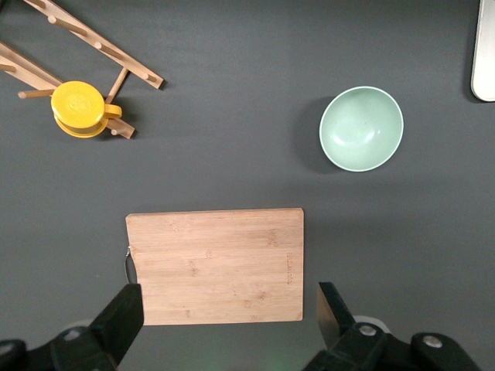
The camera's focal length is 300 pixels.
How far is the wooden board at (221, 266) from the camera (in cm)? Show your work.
Actual span ~ 32.4 cm
Endpoints: (136, 269), (302, 264)
Apparent span = sqrt((302 - 136)**2 + (269 - 264)**2) = 166 px
Distance from the camera = focal length * actual span / apparent span = 300 * 32.4 / 166 = 58.6 cm
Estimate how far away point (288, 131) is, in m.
0.531
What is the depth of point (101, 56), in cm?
49.9
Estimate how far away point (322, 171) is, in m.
0.550
